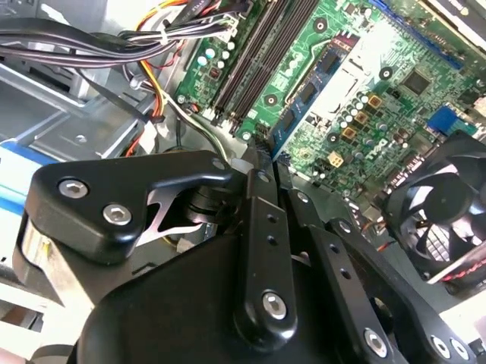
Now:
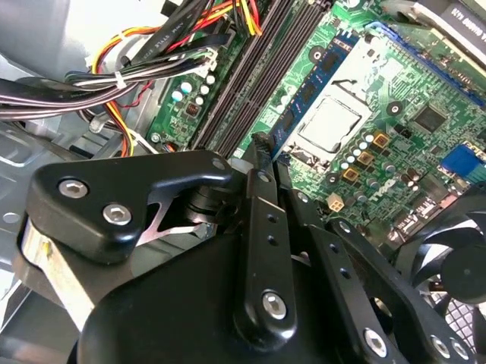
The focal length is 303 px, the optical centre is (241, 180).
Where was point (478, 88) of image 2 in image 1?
[453, 48]
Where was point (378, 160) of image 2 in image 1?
[373, 120]
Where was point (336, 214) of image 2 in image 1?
[336, 172]
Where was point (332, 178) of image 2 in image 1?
[332, 137]
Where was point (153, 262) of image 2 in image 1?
hidden
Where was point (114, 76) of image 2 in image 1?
[159, 32]
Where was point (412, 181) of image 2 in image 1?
[402, 139]
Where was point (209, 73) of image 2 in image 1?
[230, 40]
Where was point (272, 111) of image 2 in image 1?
[281, 76]
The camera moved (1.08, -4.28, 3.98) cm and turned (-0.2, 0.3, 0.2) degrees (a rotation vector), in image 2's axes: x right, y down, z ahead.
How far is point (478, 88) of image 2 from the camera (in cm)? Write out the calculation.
In image 1: (453, 48)
Lens distortion: small
Without the rotation = (453, 48) rotated by (0.2, -0.3, -0.2) degrees = (451, 46)
Shift in y = 46 - 88 = -42 px
Pixels from centre = 46 - 180 = -134 px
Depth = (focal length * move down - pixels from centre * move ahead) / shift = (303 * (-4.28) - (-134) * 3.98) / (-42) = (-1296.84 - (-533.32)) / (-42) = -763.52 / (-42) = 18.2 cm
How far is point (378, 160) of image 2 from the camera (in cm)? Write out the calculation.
In image 1: (373, 120)
Lens distortion: small
Without the rotation = (373, 120) rotated by (0.2, -0.3, -0.2) degrees = (371, 119)
Shift in y = 119 - 160 = -41 px
Pixels from centre = 119 - 180 = -61 px
Depth = (focal length * move down - pixels from centre * move ahead) / shift = (303 * (-4.28) - (-61) * 3.98) / (-41) = (-1296.84 - (-242.78)) / (-41) = -1054.06 / (-41) = 25.7 cm
